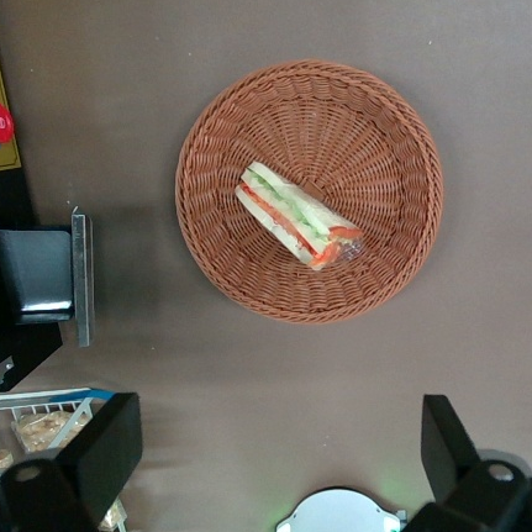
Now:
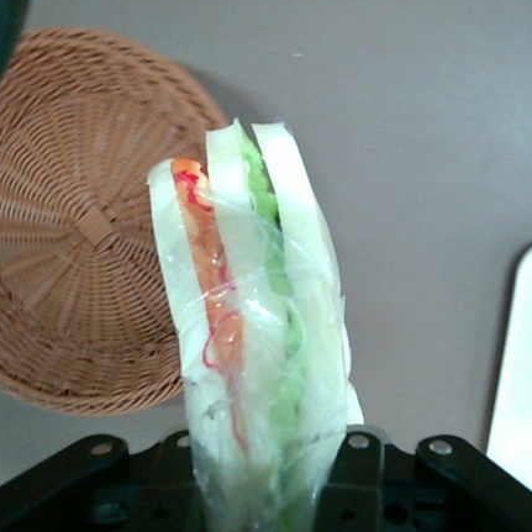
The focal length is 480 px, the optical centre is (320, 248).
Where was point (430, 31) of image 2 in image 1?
[522, 6]
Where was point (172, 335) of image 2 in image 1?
[375, 256]
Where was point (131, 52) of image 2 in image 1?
[337, 70]
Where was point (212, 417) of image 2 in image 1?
moved
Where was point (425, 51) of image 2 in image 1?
[520, 21]
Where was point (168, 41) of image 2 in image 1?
[335, 51]
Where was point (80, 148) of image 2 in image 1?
[290, 143]
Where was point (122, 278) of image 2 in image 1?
hidden
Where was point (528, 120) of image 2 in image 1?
out of view
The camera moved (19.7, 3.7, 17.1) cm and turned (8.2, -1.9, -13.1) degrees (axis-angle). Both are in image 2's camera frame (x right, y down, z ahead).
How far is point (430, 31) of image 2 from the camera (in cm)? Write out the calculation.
Same point in image 1: (522, 6)
Lens distortion: small
Corrected for the turn = (522, 6) rotated by (-8.2, 1.9, 13.1) degrees = (570, 134)
Parallax in x = 570 - 430 = 140 px
Pixels from centre = 570 - 320 = 250 px
Depth = (focal length * move right - pixels from centre * move ahead) / parallax = (480 * 19.7 - 250 * 17.1) / 140 = (9456 - 4275) / 140 = 5181 / 140 = 37.0 cm
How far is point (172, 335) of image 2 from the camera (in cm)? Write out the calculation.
Same point in image 1: (375, 256)
Lens distortion: small
Corrected for the turn = (375, 256) rotated by (-8.2, 1.9, 13.1) degrees = (381, 339)
Parallax in x = 381 - 172 = 209 px
Pixels from centre = 381 - 320 = 61 px
Depth = (focal length * move right - pixels from centre * move ahead) / parallax = (480 * 19.7 - 61 * 17.1) / 209 = (9456 - 1043.1) / 209 = 8412.9 / 209 = 40.3 cm
